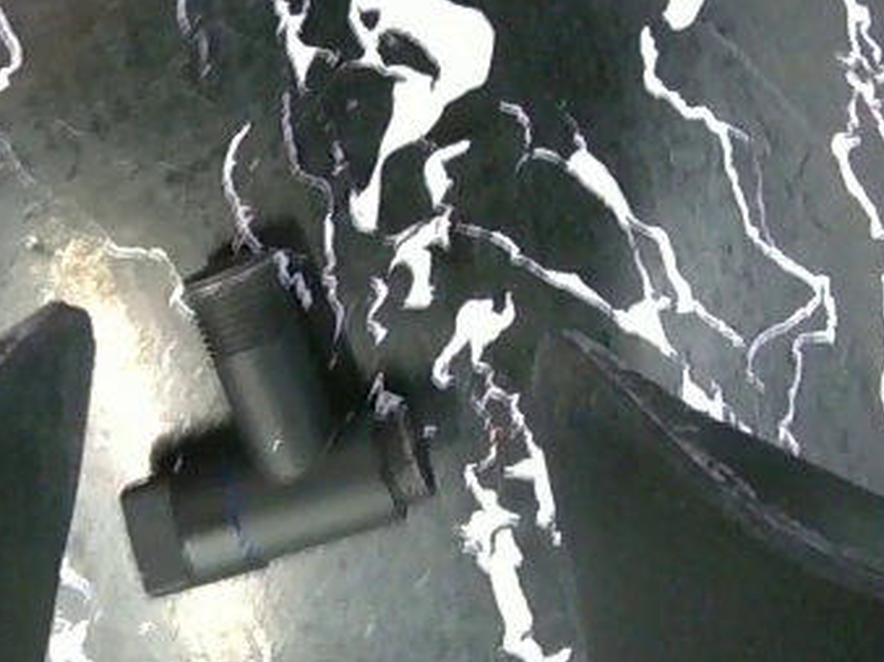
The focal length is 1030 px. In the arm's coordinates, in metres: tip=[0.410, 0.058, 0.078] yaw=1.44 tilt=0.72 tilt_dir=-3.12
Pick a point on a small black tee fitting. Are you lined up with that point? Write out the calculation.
Small black tee fitting: pixel (264, 488)
Going straight down, the gripper lands at: (350, 253)
Gap right in the picture ≈ -0.015 m
Gap up in the picture ≈ -0.045 m
Picture right, in the arm's axes = (cos(yaw), sin(yaw)) = (cos(1.44), sin(1.44)) = (0.130, 0.991)
Picture up, in the arm's axes = (-sin(yaw), cos(yaw)) = (-0.991, 0.130)
Move = gap right × picture right + gap up × picture up = -0.015 × (0.130, 0.991) + (-0.045) × (-0.991, 0.130) = (0.043, -0.021) m
Goal = tip + move = (0.410, 0.058) + (0.043, -0.021) = (0.453, 0.037) m
Distance to move = √(0.043² + (-0.021)²) = 0.048 m
Lined up (within 0.02 m)? 0.048 ≥ 0.02, so no
